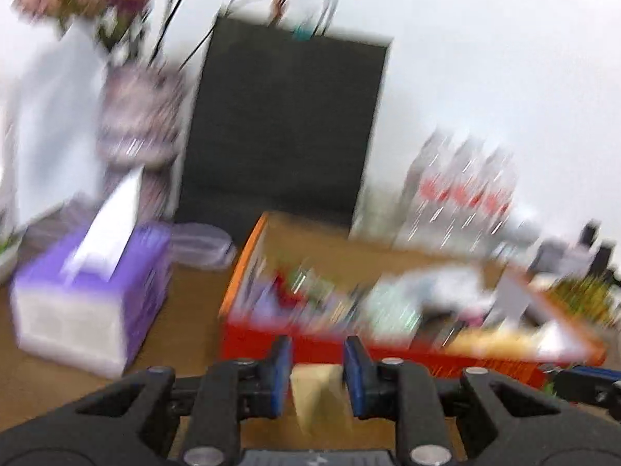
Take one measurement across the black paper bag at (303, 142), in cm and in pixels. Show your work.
Physical size ≈ 24.4 cm
Endpoints: (190, 119), (367, 156)
Apparent size = √((367 − 190)² + (156 − 119)²) = 181 px
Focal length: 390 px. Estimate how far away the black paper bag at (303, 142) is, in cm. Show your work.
Depth = focal length × physical size ÷ apparent size = 390 × 24.4 ÷ 181 = 52.6 cm
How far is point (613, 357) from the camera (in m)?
0.413
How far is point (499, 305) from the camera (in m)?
0.453
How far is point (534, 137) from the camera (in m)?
0.642
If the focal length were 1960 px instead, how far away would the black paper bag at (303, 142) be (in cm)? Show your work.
Depth = focal length × physical size ÷ apparent size = 1960 × 24.4 ÷ 181 = 264.2 cm
